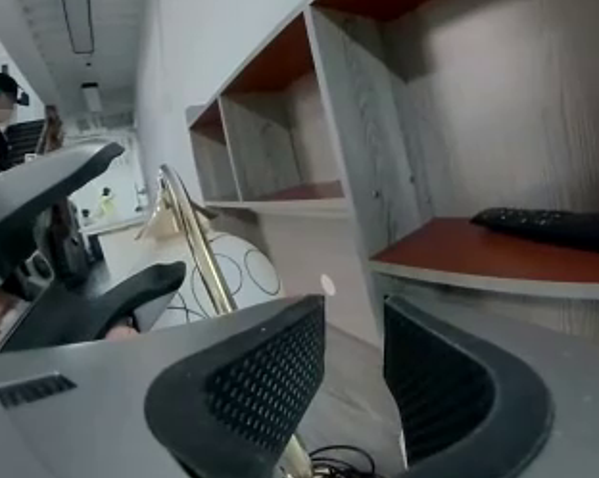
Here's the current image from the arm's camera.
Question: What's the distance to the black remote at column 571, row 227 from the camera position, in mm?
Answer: 166 millimeters

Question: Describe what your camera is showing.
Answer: My black gripper jaws are in front of a wooden shelving unit with reddish shelf surfaces and a black remote, with a gold-coloured stand and part of another gripper to the left in a long white room.

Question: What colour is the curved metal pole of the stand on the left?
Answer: The pole is gold.

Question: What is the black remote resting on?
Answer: A reddish-brown shelf

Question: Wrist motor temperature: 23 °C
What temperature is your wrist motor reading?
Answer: 23 °C

